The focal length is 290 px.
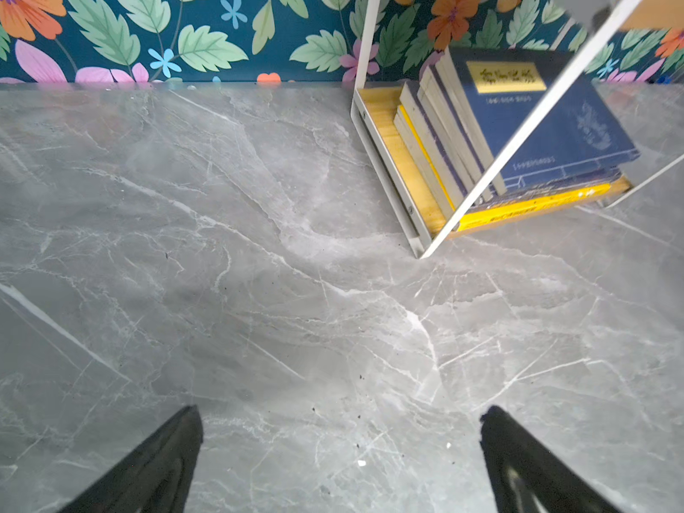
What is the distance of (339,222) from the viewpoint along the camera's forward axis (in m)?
0.298

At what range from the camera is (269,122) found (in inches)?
13.68

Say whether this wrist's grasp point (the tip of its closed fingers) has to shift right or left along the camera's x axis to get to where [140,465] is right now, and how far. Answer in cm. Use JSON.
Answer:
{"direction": "left", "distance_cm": 4.8}

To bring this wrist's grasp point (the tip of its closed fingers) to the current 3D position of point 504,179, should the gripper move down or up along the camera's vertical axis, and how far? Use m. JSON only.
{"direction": "up", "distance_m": 0.109}

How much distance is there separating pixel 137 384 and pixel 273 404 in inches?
3.87

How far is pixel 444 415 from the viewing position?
0.230 meters

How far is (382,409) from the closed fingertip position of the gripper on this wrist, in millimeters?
149

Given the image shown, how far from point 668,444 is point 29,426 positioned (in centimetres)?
49.7

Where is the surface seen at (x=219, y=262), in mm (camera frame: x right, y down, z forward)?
(-110, 5, 259)

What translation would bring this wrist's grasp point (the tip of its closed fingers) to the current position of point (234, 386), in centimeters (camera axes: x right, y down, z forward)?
(-8.1, 4.0, 12.3)

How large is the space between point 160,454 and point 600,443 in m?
0.328

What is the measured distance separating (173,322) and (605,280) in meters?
0.441

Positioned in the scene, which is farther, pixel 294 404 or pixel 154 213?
pixel 154 213

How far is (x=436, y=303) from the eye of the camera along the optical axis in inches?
10.80

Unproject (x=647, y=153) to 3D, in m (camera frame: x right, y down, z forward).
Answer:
(0.478, -0.150, 0.449)

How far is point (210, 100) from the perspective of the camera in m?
0.349

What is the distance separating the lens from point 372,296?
0.268 m

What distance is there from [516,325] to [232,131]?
0.359m

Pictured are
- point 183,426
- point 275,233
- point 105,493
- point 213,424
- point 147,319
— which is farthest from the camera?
point 275,233

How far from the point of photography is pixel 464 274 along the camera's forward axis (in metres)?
0.294

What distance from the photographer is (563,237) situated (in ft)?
1.110

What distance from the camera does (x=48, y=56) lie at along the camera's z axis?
0.325 metres

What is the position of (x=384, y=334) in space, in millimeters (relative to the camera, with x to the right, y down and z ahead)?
(37, 65, 252)

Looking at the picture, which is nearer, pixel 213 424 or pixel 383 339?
pixel 213 424

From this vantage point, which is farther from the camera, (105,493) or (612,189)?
(612,189)

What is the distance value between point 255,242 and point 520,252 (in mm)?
285

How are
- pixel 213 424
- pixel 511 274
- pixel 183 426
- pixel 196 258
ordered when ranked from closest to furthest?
pixel 183 426
pixel 213 424
pixel 196 258
pixel 511 274
